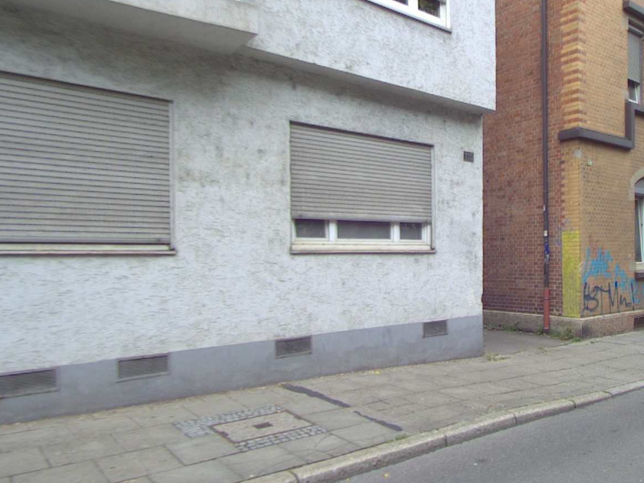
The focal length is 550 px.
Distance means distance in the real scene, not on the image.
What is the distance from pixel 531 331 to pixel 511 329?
475 mm

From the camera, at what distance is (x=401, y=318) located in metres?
7.74

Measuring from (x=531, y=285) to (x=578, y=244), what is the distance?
1391 mm

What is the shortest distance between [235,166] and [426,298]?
3.39 meters

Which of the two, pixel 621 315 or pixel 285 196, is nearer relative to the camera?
pixel 285 196

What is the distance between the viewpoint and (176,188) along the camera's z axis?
6.07 metres

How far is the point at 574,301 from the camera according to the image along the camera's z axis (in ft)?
34.5

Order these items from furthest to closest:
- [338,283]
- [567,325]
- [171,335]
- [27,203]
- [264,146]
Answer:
1. [567,325]
2. [338,283]
3. [264,146]
4. [171,335]
5. [27,203]

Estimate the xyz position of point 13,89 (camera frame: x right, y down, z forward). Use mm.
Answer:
(-2707, -1291, 5350)

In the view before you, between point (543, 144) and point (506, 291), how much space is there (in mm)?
3184

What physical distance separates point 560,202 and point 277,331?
7009 millimetres

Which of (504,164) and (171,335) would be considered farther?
(504,164)

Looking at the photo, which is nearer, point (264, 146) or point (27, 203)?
point (27, 203)

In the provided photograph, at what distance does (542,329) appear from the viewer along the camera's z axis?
36.0 feet

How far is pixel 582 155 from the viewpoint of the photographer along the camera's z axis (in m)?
10.5

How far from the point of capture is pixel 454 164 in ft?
27.4

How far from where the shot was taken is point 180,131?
20.0 ft

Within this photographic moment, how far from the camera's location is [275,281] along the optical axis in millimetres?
6663

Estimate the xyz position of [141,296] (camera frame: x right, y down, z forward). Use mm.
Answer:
(-1793, 546, 5864)

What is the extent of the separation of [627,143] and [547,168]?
2.05 m

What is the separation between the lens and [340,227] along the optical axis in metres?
7.32

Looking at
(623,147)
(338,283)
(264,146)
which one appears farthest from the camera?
(623,147)

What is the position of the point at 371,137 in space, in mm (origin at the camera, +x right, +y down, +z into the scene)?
(681, -1360, 7550)
